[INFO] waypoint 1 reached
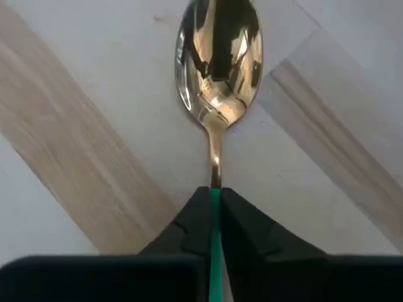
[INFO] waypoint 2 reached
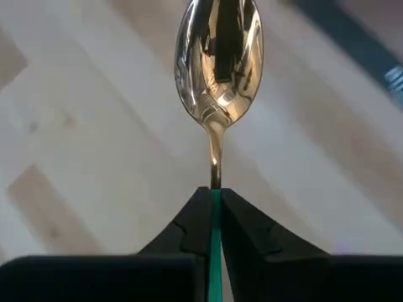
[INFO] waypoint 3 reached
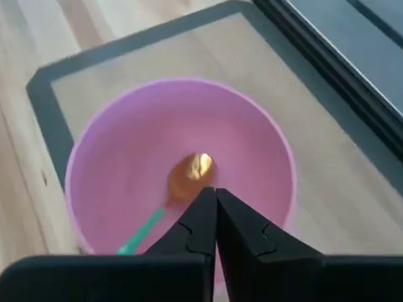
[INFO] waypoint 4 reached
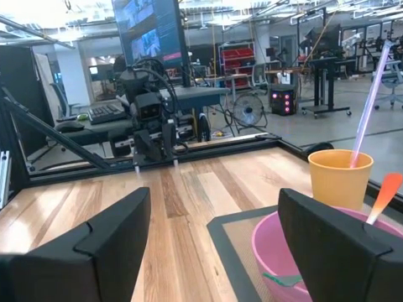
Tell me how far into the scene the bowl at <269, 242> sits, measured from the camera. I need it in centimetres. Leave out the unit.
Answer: 31.8
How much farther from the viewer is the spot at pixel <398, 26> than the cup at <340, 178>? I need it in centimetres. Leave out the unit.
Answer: 464.6
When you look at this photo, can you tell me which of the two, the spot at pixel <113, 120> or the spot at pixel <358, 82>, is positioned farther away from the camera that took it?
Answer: spot at pixel <358, 82>
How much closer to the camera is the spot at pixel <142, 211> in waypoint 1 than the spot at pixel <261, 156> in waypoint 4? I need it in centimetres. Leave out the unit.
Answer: 65.1
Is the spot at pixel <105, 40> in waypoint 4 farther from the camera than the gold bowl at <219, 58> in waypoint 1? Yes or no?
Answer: yes
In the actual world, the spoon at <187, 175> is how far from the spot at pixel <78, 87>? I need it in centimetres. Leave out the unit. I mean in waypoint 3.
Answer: 16.2
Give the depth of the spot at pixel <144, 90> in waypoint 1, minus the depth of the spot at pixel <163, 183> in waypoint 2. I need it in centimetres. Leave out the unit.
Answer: -10.6
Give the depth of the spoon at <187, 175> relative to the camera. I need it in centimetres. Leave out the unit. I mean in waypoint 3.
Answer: 22.4
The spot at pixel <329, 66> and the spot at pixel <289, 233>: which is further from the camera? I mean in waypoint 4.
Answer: spot at pixel <329, 66>
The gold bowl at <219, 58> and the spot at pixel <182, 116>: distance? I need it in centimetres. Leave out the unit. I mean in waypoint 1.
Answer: 2.7
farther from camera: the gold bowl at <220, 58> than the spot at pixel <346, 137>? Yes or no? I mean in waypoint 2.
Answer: no
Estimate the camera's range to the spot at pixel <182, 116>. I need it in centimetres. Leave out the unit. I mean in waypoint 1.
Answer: 11.4
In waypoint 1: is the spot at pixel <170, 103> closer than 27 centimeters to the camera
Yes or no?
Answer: yes
